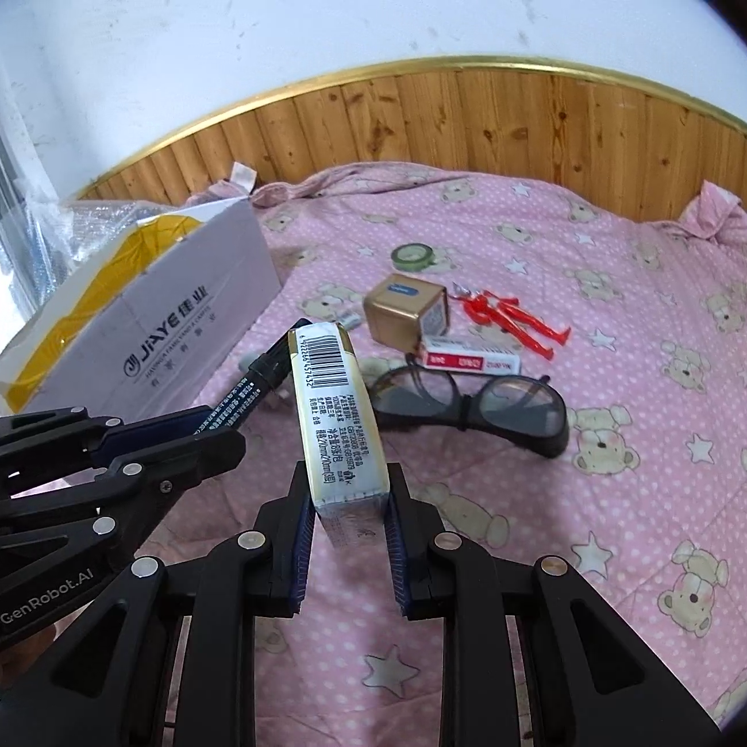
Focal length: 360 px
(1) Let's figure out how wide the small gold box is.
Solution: ~7.2 cm.
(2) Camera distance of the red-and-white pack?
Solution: ~22.9 cm.
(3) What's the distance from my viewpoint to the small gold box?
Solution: ~25.5 cm.
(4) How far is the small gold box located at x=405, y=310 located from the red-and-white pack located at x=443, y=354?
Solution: ~4.8 cm.
